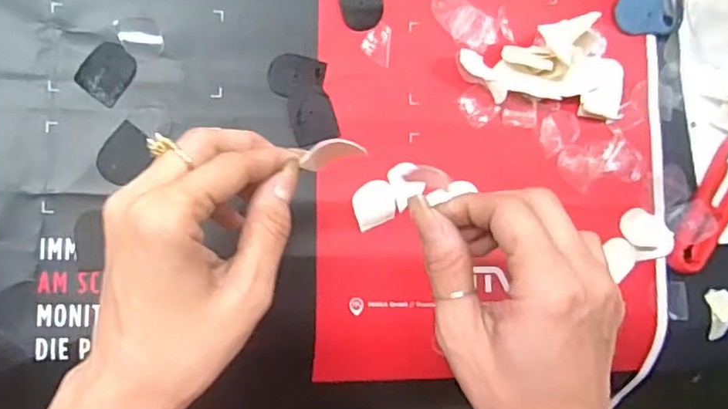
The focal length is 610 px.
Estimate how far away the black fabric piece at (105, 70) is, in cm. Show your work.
Endpoints: (125, 48), (89, 96)
True size ~ 3.5 cm
Size in pixels = sqrt((125 - 89)**2 + (96 - 48)**2) = 60 px
Distance from the camera = focal length * true size / size in pixels = 610 * 3.5 / 60 = 35.6 cm
